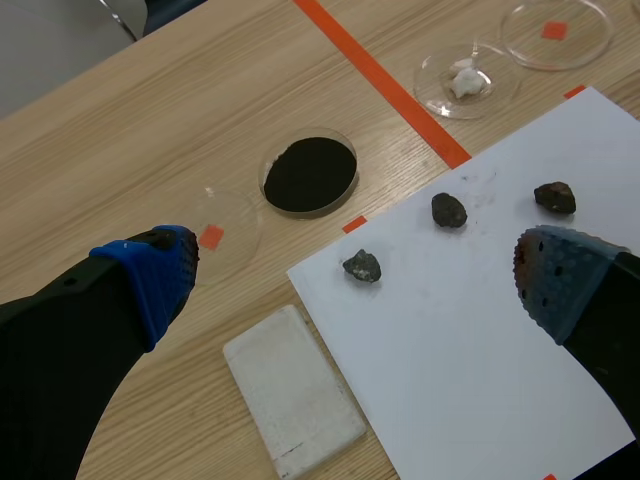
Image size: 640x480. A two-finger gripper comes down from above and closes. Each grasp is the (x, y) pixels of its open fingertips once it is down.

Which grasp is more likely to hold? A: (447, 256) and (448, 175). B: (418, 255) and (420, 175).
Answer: A

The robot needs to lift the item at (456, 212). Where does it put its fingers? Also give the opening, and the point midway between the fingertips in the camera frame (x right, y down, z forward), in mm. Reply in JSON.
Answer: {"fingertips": [[416, 210], [480, 217]], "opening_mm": 47, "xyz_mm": [95, -25, 300]}

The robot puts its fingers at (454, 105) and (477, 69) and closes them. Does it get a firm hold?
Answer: No

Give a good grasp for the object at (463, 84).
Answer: [[456, 52], [471, 113]]

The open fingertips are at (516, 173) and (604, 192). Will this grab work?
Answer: No

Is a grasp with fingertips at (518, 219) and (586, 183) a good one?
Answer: Yes

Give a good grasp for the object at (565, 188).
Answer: [[526, 212], [580, 194]]

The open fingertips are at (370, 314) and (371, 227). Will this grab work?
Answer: Yes

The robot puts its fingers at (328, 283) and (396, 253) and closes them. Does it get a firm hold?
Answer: Yes

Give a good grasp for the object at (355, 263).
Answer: [[354, 294], [373, 245]]

